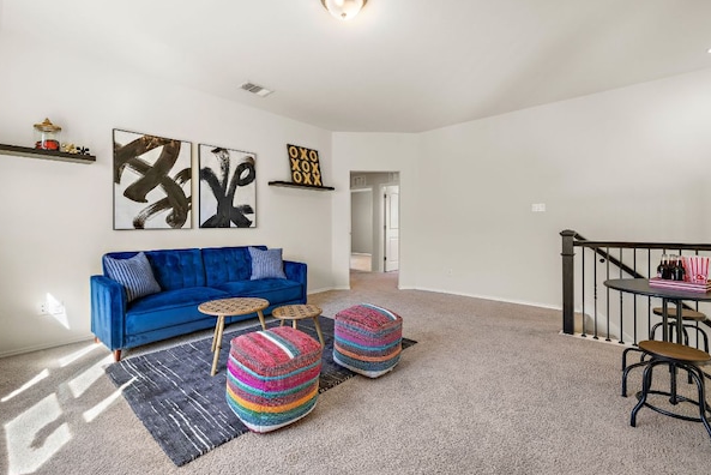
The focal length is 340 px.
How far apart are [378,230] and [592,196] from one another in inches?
180

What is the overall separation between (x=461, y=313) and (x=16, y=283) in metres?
4.51

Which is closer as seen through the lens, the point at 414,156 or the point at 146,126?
the point at 146,126

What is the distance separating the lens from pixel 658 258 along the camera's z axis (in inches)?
157

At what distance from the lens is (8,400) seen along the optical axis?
212cm

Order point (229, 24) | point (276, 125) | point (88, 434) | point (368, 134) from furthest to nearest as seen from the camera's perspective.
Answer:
point (368, 134)
point (276, 125)
point (229, 24)
point (88, 434)

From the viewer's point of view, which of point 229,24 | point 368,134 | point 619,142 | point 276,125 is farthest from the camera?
point 368,134

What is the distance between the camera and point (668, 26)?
283cm

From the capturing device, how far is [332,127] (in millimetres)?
5608

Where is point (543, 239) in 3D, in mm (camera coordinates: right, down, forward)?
(2561, 21, 4744)

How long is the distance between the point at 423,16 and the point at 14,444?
366cm

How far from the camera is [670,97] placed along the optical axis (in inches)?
152

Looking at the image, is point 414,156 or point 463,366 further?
point 414,156

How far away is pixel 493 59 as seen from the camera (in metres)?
3.35

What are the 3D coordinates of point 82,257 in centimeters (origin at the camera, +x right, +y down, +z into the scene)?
(-261, 19, 320)

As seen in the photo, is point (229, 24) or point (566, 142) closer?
point (229, 24)

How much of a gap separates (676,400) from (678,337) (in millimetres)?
385

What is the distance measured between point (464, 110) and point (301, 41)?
2.75 meters

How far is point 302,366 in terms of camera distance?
1903 mm

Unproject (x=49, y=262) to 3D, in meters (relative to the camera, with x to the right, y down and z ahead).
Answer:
(-2.76, 0.22, 3.02)

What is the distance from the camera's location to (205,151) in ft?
13.5

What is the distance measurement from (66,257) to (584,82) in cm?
567

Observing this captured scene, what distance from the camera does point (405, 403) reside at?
7.07 feet
